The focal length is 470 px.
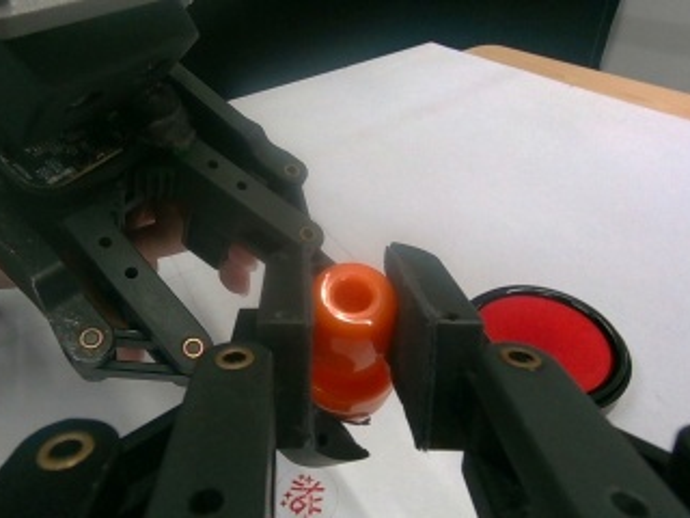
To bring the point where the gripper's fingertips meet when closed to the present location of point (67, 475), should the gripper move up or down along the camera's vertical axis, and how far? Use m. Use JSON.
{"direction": "down", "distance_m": 0.017}

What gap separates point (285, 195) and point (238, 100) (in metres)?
0.373

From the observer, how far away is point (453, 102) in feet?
1.435

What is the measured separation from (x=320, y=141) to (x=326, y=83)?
13.0cm

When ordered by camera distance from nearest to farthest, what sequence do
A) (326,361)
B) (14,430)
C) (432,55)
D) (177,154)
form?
(326,361)
(177,154)
(14,430)
(432,55)

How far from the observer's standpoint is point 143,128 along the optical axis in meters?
0.118

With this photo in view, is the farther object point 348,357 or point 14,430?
point 14,430

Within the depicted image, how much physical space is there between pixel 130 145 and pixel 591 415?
0.113m

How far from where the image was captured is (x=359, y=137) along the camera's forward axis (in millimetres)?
394

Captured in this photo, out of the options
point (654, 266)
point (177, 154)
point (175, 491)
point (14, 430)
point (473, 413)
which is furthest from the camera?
point (654, 266)

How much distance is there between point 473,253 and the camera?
0.893 ft

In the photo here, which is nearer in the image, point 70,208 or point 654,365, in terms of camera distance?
point 70,208

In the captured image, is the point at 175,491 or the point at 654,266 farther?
the point at 654,266

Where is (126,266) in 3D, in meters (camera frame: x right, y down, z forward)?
(-0.052, 0.002, 0.107)

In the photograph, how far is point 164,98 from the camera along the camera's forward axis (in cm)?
12.3

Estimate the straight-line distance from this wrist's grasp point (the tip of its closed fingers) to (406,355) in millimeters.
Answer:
35

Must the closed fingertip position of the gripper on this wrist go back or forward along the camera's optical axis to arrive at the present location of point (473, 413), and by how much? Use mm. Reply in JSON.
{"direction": "back", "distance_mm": 42}

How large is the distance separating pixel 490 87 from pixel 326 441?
437mm

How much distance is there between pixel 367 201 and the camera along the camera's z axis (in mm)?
320

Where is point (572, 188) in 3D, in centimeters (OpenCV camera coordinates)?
(14.8, -4.6, 31.8)

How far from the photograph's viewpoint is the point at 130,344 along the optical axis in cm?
10.6

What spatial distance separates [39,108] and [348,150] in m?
0.304

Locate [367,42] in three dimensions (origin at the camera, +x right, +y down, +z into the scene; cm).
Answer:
(2.9, -28.9, 62.6)

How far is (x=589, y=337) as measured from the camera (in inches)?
8.14

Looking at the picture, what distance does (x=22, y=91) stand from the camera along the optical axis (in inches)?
3.28

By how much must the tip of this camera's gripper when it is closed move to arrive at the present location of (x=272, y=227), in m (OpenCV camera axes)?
(-0.020, -0.015, 0.018)
